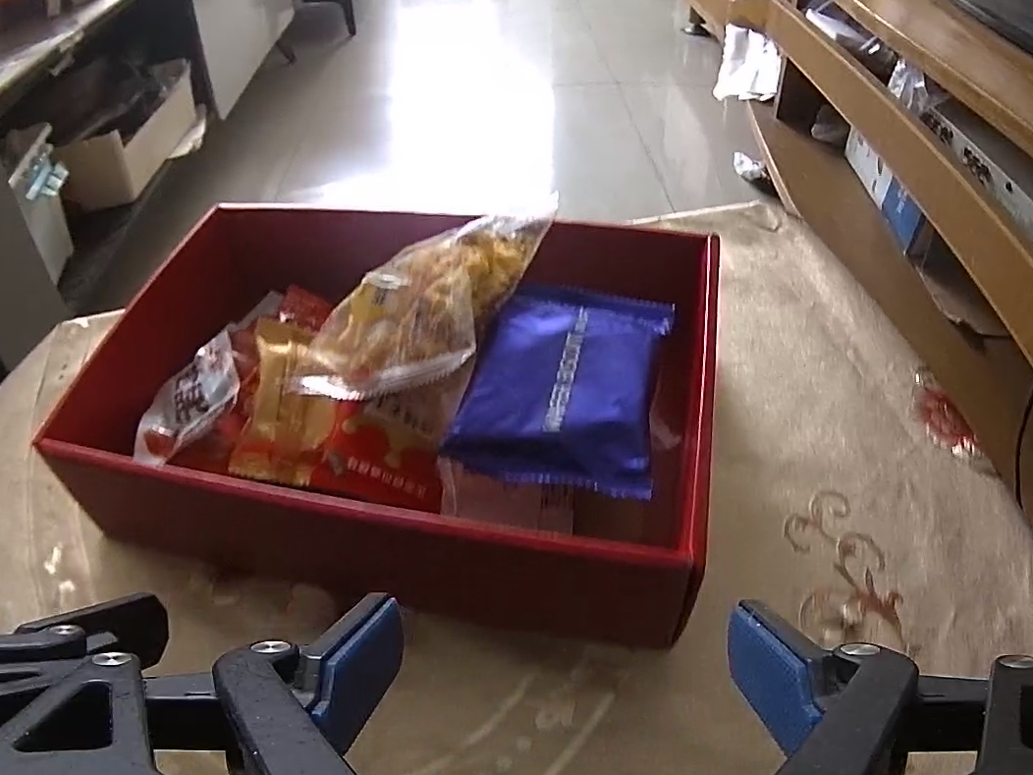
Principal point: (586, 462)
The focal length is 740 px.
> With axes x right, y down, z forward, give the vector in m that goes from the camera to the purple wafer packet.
(-0.005, -0.017, 0.264)
